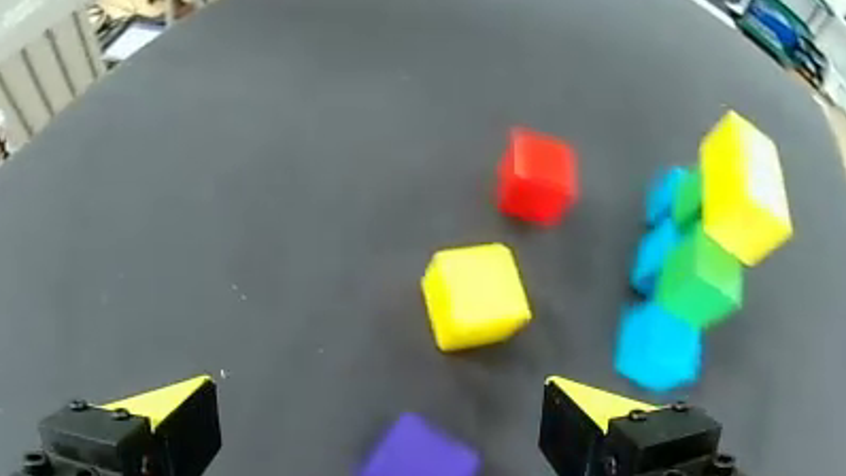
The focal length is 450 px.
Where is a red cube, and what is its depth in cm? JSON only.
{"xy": [540, 162], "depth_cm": 20.9}
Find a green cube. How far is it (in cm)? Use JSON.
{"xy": [702, 275], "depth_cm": 15.4}
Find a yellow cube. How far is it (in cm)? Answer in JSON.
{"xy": [749, 222], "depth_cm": 14.6}
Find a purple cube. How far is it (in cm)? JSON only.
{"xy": [417, 474], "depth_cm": 12.8}
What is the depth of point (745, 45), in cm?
45.7
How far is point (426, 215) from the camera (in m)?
0.218
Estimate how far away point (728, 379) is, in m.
0.195
